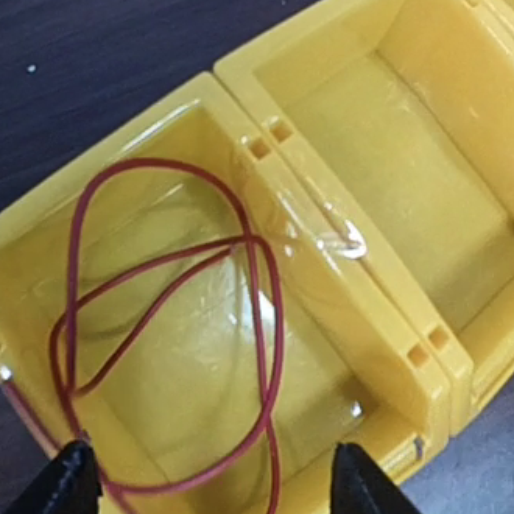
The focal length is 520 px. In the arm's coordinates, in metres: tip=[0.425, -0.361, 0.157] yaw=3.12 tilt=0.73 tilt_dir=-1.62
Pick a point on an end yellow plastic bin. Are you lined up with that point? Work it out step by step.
End yellow plastic bin: pixel (175, 407)
Where the gripper would land, going straight down: (204, 406)
Gap right in the picture ~ -0.014 m
Gap up in the picture ~ -0.001 m
Picture right, in the arm's axes = (cos(yaw), sin(yaw)) = (cos(3.12), sin(3.12)) = (-1.000, 0.022)
Picture up, in the arm's axes = (-sin(yaw), cos(yaw)) = (-0.022, -1.000)
Move = gap right * picture right + gap up * picture up = -0.014 * (-1.000, 0.022) + (-0.001) * (-0.022, -1.000) = (0.014, 0.001) m
Goal = tip + move = (0.425, -0.361) + (0.014, 0.001) = (0.439, -0.360) m
Length of the move = sqrt(0.014**2 + 0.001**2) = 0.014 m
Lined up (within 0.02 m)? 0.014 < 0.02, so yes
